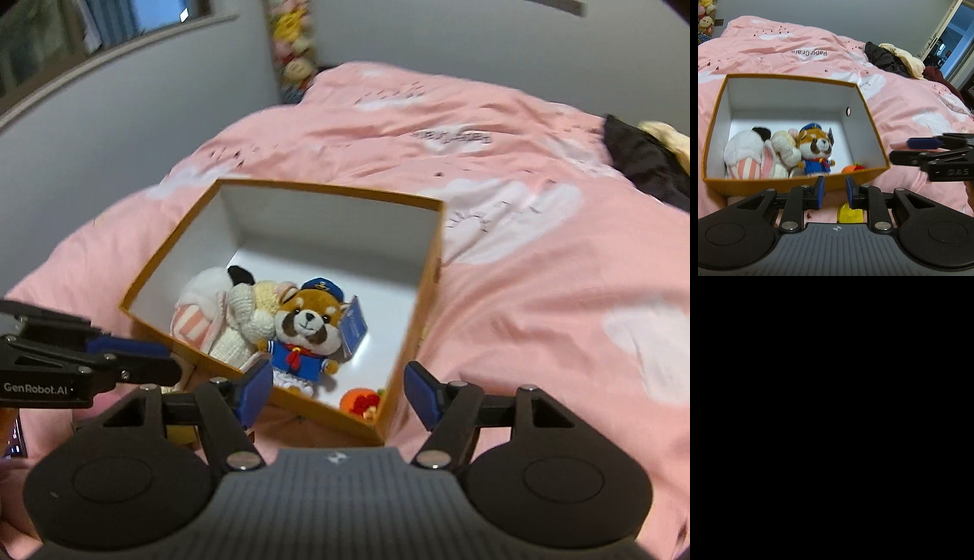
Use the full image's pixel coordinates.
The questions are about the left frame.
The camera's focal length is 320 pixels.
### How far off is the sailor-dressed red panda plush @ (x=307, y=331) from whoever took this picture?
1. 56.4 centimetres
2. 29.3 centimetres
2

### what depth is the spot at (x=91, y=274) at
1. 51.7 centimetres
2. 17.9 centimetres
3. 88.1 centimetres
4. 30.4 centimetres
4

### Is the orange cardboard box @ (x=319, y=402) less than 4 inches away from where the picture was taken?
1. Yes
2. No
2

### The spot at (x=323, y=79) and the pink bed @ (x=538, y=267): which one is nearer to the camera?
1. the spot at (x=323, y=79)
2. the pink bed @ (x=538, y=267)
2

